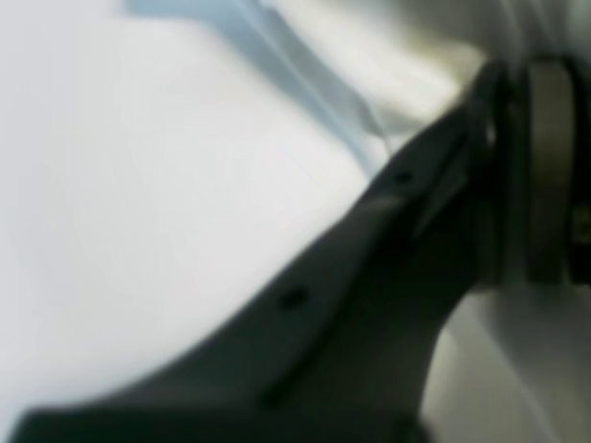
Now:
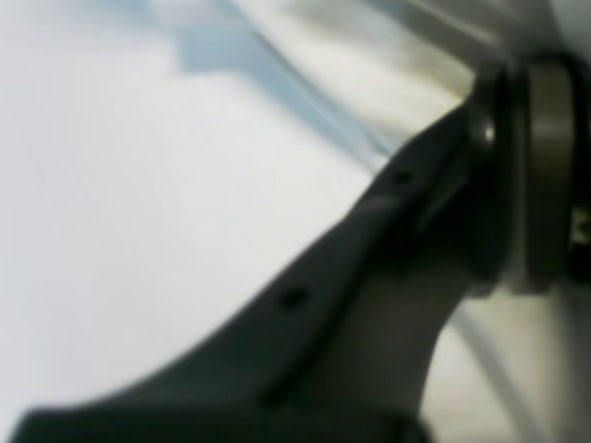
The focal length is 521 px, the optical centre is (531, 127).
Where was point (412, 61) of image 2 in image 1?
[419, 40]
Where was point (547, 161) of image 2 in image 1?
[548, 163]
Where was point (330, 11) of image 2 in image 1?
out of view
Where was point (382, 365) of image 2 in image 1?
on the gripper
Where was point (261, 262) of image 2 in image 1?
[207, 224]
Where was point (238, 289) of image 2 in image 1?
[176, 250]
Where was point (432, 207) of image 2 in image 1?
on the gripper
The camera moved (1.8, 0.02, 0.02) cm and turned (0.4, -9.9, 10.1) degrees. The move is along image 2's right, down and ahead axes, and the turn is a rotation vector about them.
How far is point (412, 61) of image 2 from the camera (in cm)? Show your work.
In image 1: (419, 40)
Lens distortion: small
Corrected for the turn = (419, 40) rotated by (-0.4, 9.9, -10.1) degrees = (498, 58)
Shift in x = 498 - 412 = 86 px
Pixels from centre = 498 - 531 = -33 px
Depth = (focal length * move right - pixels from centre * move ahead) / shift = (521 * 1.8 - (-33) * 0.02) / 86 = (937.8 - (-0.66)) / 86 = 938.46 / 86 = 10.9 cm
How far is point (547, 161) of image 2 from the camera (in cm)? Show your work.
In image 1: (548, 163)
Lens distortion: small
Corrected for the turn = (548, 163) rotated by (-0.4, 9.9, -10.1) degrees = (646, 156)
Shift in x = 646 - 547 = 99 px
Pixels from centre = 646 - 531 = 115 px
Depth = (focal length * move right - pixels from centre * move ahead) / shift = (521 * 1.8 - 115 * 0.02) / 99 = (937.8 - 2.3) / 99 = 935.5 / 99 = 9.4 cm
